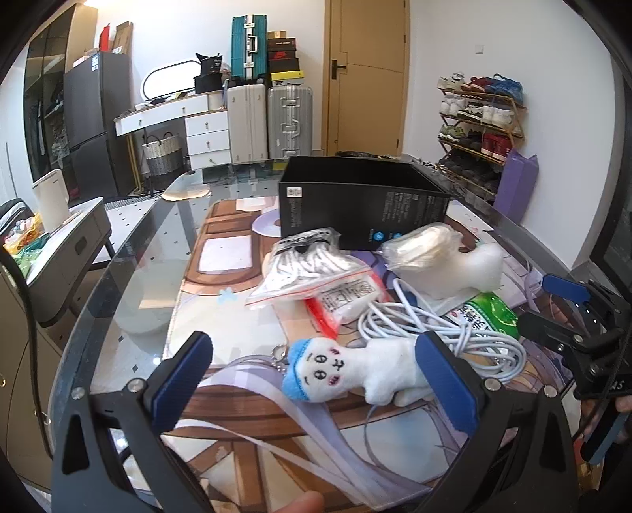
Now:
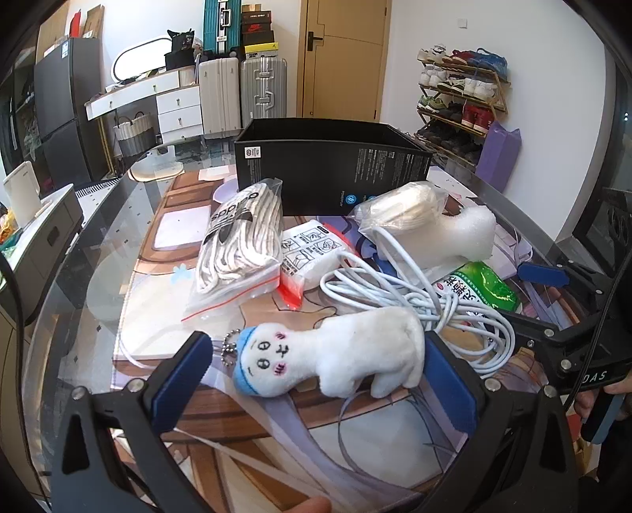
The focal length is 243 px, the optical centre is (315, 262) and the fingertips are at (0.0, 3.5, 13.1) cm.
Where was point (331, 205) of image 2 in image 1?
[361, 240]
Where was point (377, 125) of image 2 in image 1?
[403, 165]
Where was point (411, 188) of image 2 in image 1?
[430, 232]
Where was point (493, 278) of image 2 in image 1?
[501, 306]
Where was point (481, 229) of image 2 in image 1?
[490, 264]
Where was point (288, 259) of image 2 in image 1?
[329, 298]
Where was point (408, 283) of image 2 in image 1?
[427, 312]
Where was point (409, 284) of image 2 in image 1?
[429, 313]
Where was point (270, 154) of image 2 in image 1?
[310, 194]
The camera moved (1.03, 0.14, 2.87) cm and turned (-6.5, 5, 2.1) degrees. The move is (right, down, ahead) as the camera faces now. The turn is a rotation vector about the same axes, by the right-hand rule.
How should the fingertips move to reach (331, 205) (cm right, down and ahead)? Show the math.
Same point in image 1: (361, 240)
Lens distortion: small
Without the rotation = (361, 240) rotated by (6.5, -5, -2.1) degrees = (339, 211)
Shift in x = 339 - 331 = 8 px, too small to triangulate
Depth by eye ≈ 21.8 cm
Right of the camera = (x - centre x) · depth / focal length = (331 - 315) · 21.8 / 243 = 1.4 cm
Down from the camera = (y - centre y) · depth / focal length = (205 - 262) · 21.8 / 243 = -5.1 cm
From the fingertips = (right, down, depth) - fingertips = (1.4, -5.1, 21.8) - (0.0, 3.5, 13.1) = (1.4, -8.6, 8.7) cm
Between the fingers? no
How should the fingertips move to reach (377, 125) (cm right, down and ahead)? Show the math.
Same point in image 1: (403, 165)
Lens distortion: too large to triangulate
Depth by eye ≈ 26.6 cm
Right of the camera ≈ 8.0 cm
Down from the camera ≈ -17.5 cm
From the fingertips = (right, down, depth) - fingertips = (8.0, -17.5, 26.6) - (0.0, 3.5, 13.1) = (8.0, -21.0, 13.5) cm
Between the fingers? no
